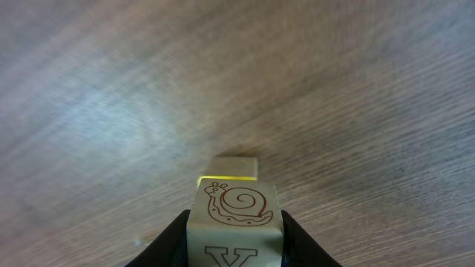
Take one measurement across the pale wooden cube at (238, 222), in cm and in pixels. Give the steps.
True size ≈ 3.0 cm
Endpoints: (188, 222), (282, 222)
Size in pixels = 282 - 188 = 94 px
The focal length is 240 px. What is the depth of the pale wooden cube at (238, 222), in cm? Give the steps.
Distance = focal length · true size / size in pixels = 240 · 3.0 / 94 = 7.7 cm
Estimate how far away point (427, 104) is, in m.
0.14
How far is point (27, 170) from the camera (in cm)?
17.4
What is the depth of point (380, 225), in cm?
15.5
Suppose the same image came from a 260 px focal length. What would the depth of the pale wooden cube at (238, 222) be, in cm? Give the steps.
Distance = focal length · true size / size in pixels = 260 · 3.0 / 94 = 8.3 cm
